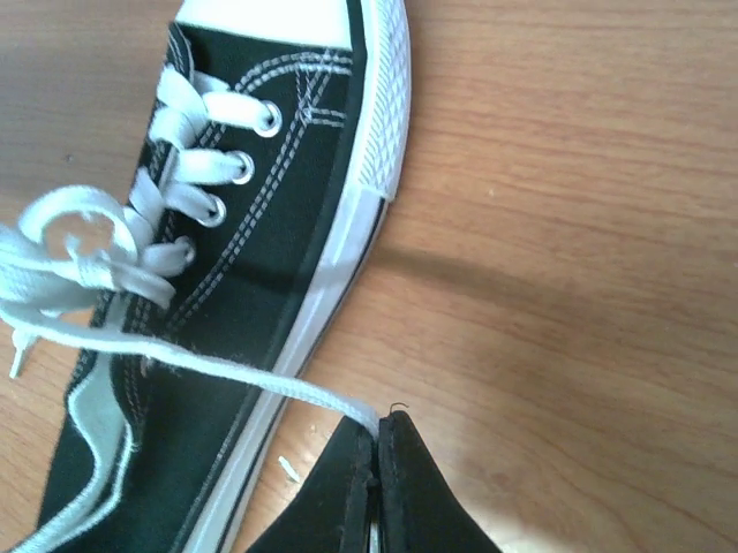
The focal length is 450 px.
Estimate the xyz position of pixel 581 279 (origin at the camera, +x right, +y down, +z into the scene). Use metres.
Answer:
(0.057, 0.001, 0.122)

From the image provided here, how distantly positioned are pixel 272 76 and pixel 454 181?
6.2cm

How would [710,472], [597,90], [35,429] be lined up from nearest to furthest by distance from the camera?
[710,472] < [597,90] < [35,429]

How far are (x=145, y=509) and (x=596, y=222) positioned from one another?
153 mm

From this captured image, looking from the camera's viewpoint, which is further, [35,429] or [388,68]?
[35,429]

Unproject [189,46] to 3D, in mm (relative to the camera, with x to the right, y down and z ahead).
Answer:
(-55, -71, 138)

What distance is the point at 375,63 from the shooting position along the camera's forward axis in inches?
5.04

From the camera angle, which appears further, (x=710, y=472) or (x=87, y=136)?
(x=87, y=136)

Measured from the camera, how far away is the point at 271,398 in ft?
0.45

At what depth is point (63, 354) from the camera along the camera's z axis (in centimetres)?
20.7

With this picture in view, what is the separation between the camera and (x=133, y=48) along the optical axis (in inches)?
8.54

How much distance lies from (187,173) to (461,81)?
0.293ft

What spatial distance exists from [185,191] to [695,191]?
5.37 inches

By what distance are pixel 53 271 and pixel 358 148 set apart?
82 mm

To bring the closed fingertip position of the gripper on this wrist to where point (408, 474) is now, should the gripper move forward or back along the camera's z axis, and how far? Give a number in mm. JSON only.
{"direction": "back", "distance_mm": 30}

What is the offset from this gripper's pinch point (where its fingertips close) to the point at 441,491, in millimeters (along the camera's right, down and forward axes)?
(9, -5, -35)

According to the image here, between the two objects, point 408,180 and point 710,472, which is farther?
point 408,180

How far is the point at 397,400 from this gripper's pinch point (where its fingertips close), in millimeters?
44

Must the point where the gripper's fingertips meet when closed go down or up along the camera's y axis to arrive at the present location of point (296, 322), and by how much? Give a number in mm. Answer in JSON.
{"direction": "up", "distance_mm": 21}

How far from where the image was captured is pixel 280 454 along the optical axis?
0.499 feet

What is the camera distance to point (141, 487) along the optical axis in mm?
133

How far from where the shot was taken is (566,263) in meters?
0.12

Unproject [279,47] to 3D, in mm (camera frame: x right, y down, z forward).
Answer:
(-26, -65, 129)

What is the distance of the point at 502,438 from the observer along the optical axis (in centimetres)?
12.5

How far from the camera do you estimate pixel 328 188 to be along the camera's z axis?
12.8 centimetres

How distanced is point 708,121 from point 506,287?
0.07m

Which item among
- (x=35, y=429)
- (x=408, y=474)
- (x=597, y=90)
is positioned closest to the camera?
(x=408, y=474)
